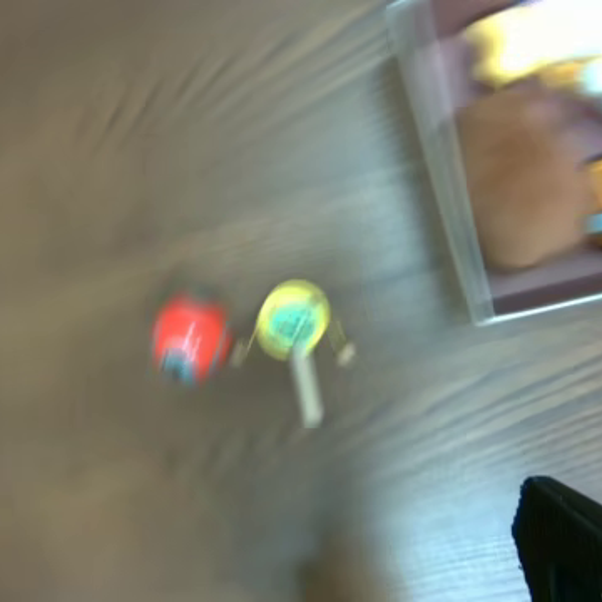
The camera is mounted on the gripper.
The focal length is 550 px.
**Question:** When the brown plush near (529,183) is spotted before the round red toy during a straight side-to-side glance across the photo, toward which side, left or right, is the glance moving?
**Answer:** Left

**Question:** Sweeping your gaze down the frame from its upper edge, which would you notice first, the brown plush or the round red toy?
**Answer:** The brown plush

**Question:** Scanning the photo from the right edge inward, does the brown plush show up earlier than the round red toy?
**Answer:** Yes

